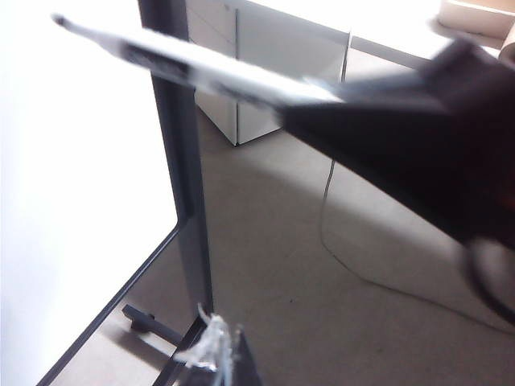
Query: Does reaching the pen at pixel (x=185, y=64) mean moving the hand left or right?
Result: left
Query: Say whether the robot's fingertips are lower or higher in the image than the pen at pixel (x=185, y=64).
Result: lower
